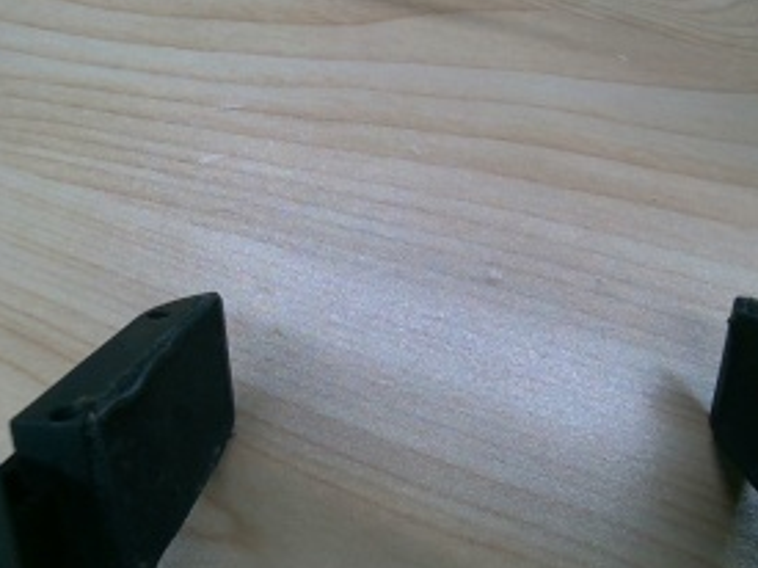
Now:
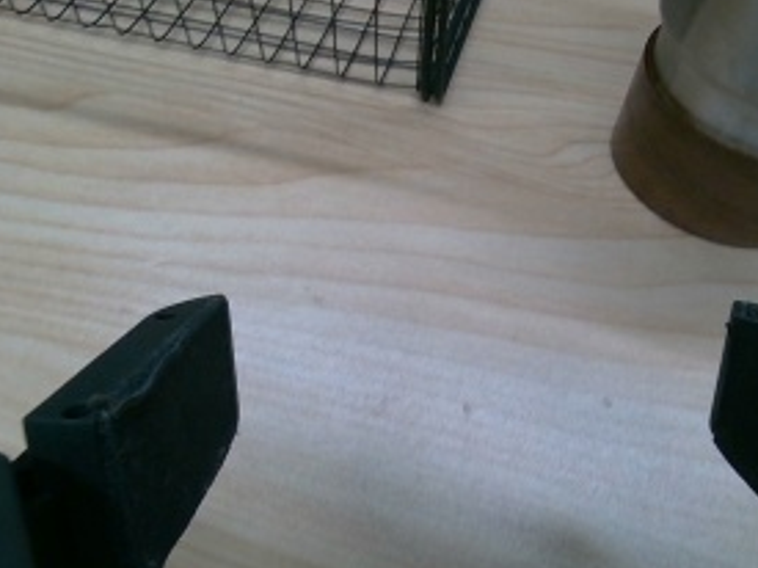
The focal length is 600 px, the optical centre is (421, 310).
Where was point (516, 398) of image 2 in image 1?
[660, 271]
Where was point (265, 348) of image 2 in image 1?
[353, 205]
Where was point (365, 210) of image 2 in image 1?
[466, 56]
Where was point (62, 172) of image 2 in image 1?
[110, 8]
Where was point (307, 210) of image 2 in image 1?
[397, 54]
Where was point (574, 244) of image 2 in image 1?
[723, 98]
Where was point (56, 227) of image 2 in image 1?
[106, 67]
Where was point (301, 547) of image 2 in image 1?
[404, 431]
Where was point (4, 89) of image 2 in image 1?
out of view
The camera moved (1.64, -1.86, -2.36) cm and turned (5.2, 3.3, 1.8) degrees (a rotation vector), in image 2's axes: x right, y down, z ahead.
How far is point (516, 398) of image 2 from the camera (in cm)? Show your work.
Same point in image 1: (660, 271)
Lens distortion: small
With the camera's turn undone = (660, 271) rotated by (-5.2, -3.3, -1.8) degrees = (620, 319)
Parallax in x = 620 - 516 = 104 px
Pixels from centre = 620 - 421 = 199 px
Depth = (focal length * move right - pixels from centre * move ahead) / parallax = (600 * 1.64 - 199 * (-2.36)) / 104 = (984 - (-469.64)) / 104 = 1453.64 / 104 = 14.0 cm
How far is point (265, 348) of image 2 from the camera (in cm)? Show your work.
Same point in image 1: (353, 205)
Lens distortion: small
With the camera's turn undone = (353, 205) rotated by (-5.2, -3.3, -1.8) degrees = (316, 262)
Parallax in y = 262 - 348 = -86 px
Pixels from centre = 262 - 310 = -48 px
Depth = (focal length * move down - pixels from centre * move ahead) / parallax = (600 * (-1.86) - (-48) * (-2.36)) / (-86) = (-1116 - 113.28) / (-86) = -1229.28 / (-86) = 14.3 cm
